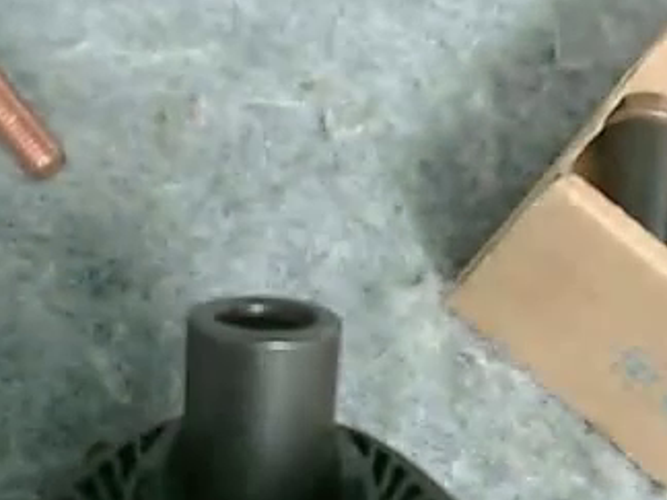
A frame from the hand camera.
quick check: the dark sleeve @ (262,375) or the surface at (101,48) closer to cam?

The dark sleeve @ (262,375).

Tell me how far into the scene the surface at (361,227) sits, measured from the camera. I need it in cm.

About 20.1 cm.

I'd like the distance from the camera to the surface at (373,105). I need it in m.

About 0.218 m.

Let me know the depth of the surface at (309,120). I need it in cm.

About 21.1 cm.

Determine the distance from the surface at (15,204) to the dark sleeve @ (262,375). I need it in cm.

About 9.4 cm.

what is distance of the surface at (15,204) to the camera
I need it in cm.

About 18.2 cm.

